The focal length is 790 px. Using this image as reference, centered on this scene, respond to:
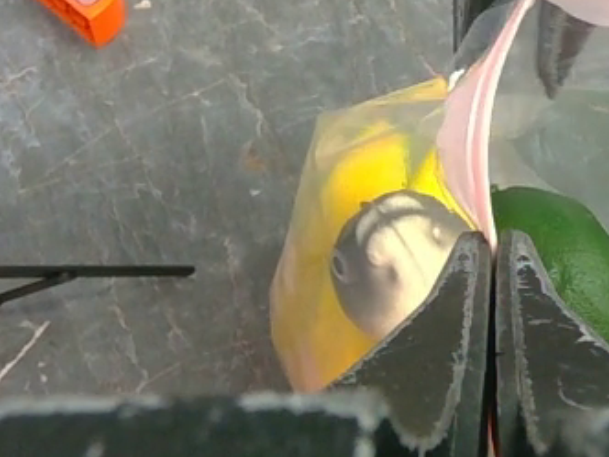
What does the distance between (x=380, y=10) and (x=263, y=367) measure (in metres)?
0.246

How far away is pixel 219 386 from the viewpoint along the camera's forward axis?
440mm

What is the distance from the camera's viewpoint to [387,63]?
1.691 feet

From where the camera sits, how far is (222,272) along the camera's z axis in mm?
461

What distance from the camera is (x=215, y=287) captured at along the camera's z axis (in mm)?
458

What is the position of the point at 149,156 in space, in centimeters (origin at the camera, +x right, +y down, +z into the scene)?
(-8.4, -4.2, 48.3)

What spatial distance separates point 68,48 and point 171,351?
19.3 centimetres

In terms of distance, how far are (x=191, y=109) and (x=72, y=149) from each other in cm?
6.7

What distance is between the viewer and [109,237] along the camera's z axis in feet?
1.530

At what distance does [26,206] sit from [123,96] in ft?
0.265

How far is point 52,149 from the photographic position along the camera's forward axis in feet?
1.583

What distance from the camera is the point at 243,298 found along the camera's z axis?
1.496 feet

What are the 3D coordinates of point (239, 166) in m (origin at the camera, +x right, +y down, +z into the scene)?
(-0.035, -0.037, 0.484)

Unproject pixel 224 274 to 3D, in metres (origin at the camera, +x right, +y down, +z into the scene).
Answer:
(-0.040, 0.024, 0.461)

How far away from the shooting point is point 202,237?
468 mm

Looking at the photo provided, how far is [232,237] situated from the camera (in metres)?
0.469

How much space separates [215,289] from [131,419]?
423mm
